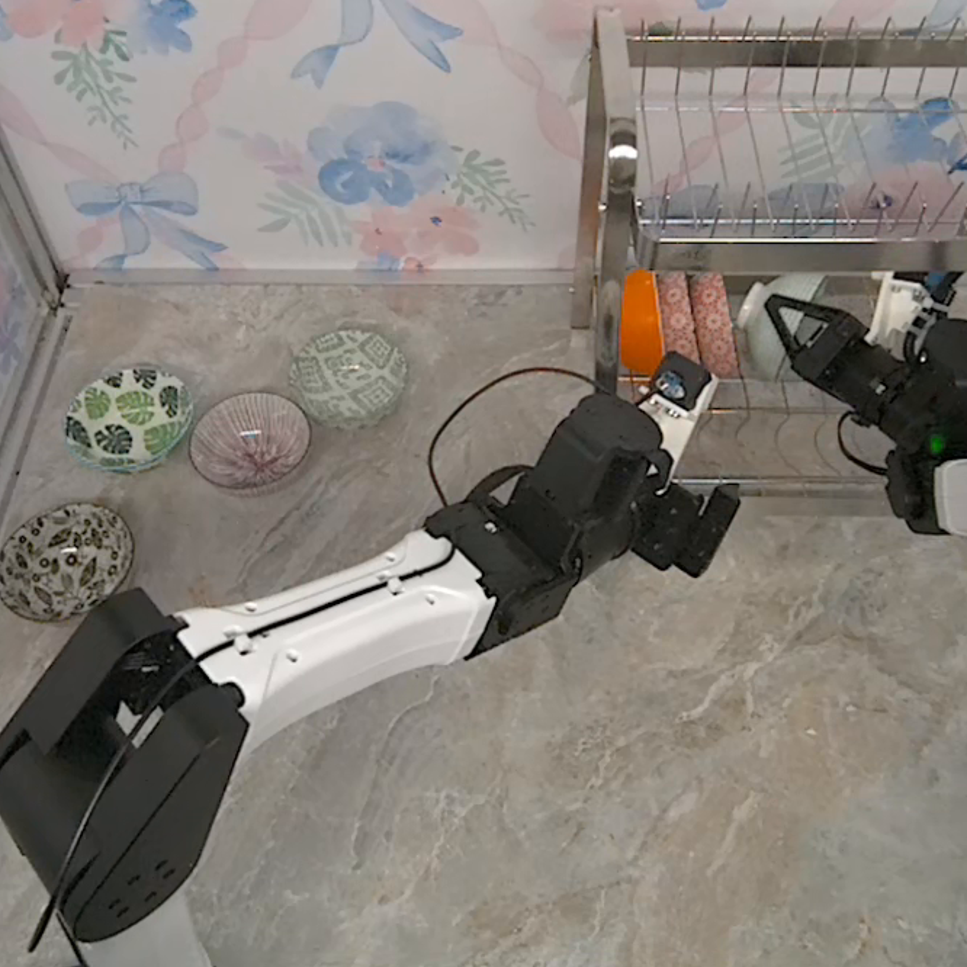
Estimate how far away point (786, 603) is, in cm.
97.9
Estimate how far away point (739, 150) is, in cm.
113.6
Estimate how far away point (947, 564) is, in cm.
100.7
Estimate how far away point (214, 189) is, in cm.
117.4
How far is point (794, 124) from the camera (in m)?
1.136
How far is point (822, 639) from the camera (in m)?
0.958
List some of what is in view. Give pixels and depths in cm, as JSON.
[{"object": "green geometric pattern bowl", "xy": [340, 376], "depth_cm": 111.8}, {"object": "purple glass bowl", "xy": [249, 439], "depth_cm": 106.6}, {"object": "green leaf pattern bowl", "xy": [125, 418], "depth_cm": 108.4}]
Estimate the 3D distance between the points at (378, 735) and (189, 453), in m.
0.315
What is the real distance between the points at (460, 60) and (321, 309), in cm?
31.9
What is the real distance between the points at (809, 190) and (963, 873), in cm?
67.6
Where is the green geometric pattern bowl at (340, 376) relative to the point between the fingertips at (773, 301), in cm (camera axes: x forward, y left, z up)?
11.0, 41.9, -6.9
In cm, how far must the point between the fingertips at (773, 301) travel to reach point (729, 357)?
7.0
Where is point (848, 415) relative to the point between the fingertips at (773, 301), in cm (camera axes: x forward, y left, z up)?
-6.5, -5.0, -10.5
